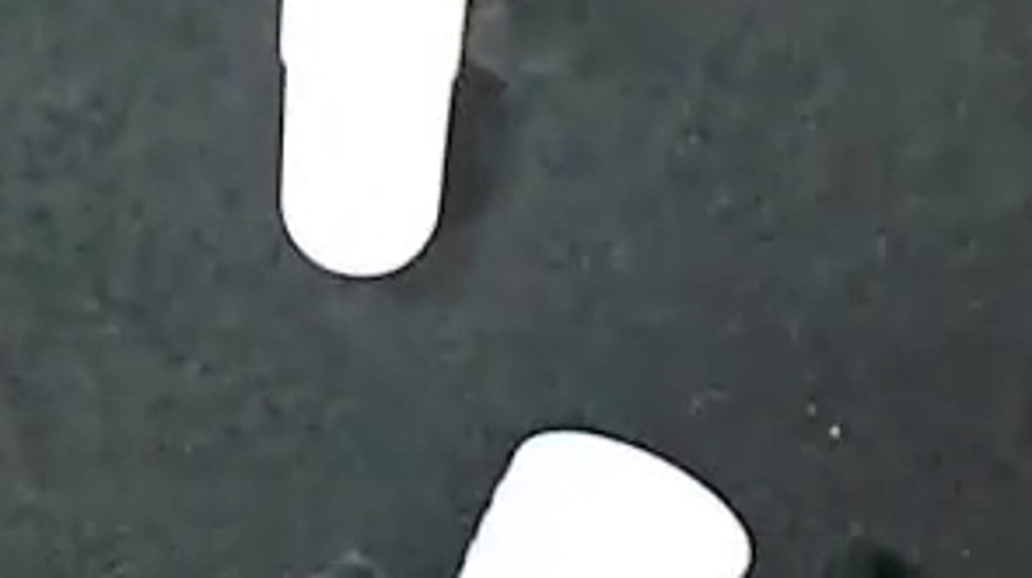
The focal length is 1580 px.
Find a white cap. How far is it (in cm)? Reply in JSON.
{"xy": [365, 124], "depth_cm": 11.1}
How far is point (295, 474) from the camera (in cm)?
13.0
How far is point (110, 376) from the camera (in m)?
0.126
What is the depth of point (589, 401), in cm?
12.8
